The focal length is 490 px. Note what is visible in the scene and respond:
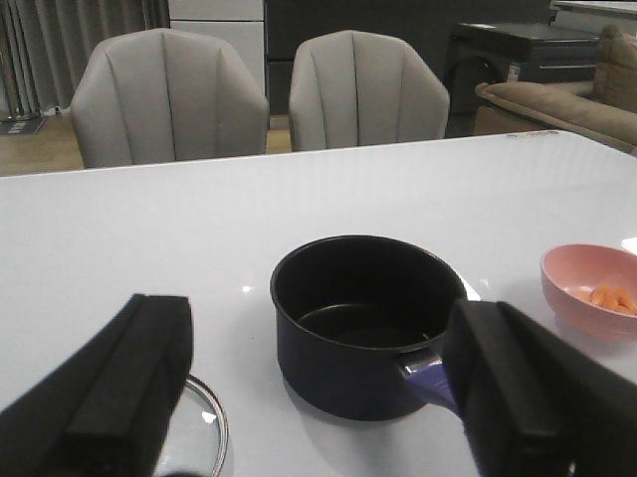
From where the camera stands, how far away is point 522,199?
2.638 feet

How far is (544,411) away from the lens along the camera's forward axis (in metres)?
0.078

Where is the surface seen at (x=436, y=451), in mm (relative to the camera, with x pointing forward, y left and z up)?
(382, -91, -183)

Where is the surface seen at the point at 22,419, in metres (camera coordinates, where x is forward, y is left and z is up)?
(0.069, 0.042, -0.029)

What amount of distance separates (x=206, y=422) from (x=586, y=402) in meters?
0.381

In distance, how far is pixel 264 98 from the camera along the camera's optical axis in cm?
129.6

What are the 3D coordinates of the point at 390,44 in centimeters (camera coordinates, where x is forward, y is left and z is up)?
(143.6, -20.9, 50.5)

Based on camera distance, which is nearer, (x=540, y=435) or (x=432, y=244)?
(x=540, y=435)

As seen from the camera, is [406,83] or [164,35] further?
[406,83]

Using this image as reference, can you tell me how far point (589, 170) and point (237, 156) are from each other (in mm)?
849

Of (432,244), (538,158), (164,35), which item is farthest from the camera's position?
(164,35)

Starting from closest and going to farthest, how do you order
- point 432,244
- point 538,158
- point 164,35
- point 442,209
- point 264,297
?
1. point 264,297
2. point 432,244
3. point 442,209
4. point 538,158
5. point 164,35

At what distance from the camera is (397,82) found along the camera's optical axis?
1434mm

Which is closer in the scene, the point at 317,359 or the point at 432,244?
the point at 317,359

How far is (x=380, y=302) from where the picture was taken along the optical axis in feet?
1.696

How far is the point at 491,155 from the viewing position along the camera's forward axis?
98.0 cm

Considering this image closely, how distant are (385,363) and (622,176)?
2.513ft

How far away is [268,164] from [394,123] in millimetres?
666

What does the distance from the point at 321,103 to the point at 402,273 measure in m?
0.981

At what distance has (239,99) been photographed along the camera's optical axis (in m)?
1.293

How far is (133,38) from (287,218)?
2.750 ft

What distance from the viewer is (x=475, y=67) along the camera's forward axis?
7.268 feet

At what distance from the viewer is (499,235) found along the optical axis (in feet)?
2.271
